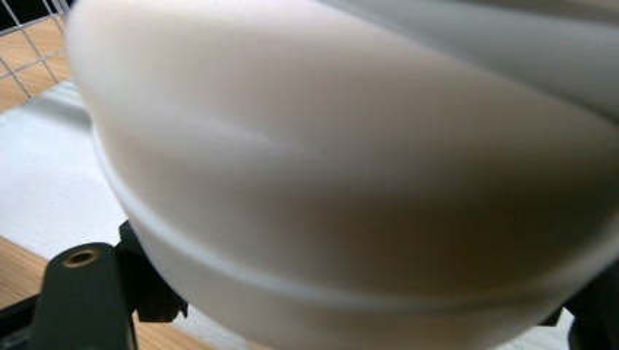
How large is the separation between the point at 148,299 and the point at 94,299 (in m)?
0.020

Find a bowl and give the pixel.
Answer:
[351,190]

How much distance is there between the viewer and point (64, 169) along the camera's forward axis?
0.198 m

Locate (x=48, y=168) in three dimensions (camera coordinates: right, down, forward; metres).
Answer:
(-0.165, -0.004, 0.199)

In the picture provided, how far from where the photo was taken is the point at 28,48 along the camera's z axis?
13.58 inches

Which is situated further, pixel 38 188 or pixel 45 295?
pixel 38 188

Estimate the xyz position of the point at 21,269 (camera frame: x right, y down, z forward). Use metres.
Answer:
(-0.153, 0.050, 0.167)

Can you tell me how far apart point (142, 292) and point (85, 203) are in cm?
13.8

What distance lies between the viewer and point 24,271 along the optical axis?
16.6 centimetres

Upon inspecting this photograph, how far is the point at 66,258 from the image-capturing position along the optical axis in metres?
0.065

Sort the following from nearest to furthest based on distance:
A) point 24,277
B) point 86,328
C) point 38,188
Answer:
point 86,328 < point 24,277 < point 38,188

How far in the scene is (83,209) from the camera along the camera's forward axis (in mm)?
176

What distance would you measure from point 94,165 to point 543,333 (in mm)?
241

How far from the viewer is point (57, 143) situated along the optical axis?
0.216m

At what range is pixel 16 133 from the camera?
225mm

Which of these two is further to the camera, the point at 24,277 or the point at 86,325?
the point at 24,277

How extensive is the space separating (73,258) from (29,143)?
0.696 feet

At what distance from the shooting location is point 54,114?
0.240 metres
